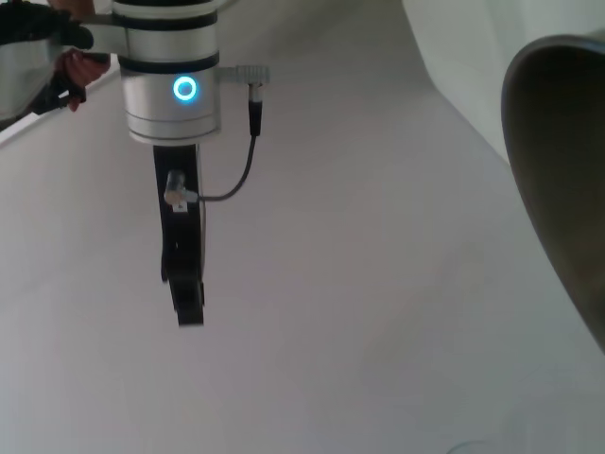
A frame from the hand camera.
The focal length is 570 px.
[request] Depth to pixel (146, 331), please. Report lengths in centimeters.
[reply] About 52.0 cm.
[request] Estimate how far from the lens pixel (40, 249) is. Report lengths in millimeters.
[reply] 566 mm from the camera.
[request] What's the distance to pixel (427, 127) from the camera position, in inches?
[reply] About 22.7 in.
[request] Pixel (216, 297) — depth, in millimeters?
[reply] I'd estimate 526 mm.
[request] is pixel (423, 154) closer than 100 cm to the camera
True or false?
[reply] True.
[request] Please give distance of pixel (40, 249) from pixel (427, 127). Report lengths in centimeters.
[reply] About 39.9 cm apart.
